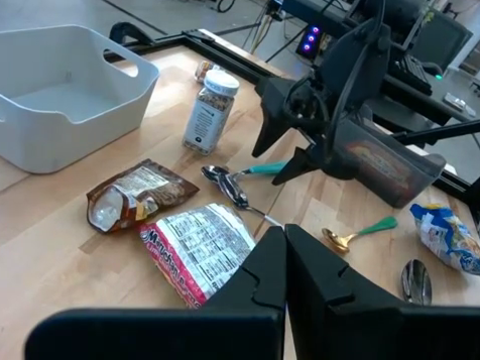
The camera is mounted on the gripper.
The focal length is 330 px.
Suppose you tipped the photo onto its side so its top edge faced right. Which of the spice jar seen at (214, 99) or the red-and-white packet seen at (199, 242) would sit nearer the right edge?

the spice jar

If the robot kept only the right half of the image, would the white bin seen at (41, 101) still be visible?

no

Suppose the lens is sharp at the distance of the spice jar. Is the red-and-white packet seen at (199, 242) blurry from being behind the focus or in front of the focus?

in front of the focus

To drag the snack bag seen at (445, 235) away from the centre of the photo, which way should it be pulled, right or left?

right

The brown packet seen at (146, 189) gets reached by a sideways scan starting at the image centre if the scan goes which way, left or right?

left

